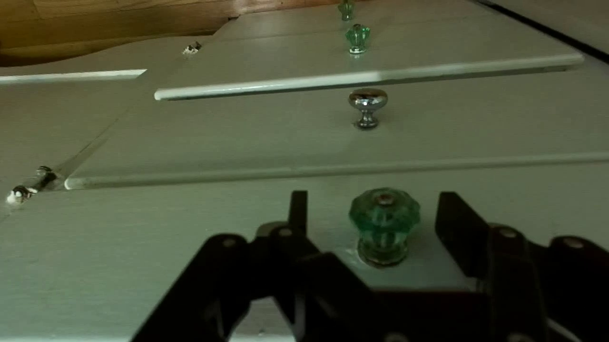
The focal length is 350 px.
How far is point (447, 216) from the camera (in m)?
0.15
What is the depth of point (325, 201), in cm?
20.1
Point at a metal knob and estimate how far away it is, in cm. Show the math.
Position in the image: (368, 99)
Opposite edges: (368, 88), (368, 128)
Apparent span = 128 - 88 = 40 px
True span: about 3.2 cm
Distance = focal length * true span / apparent span = 350 * 3.2 / 40 = 28.0 cm
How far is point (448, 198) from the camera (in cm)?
15.3
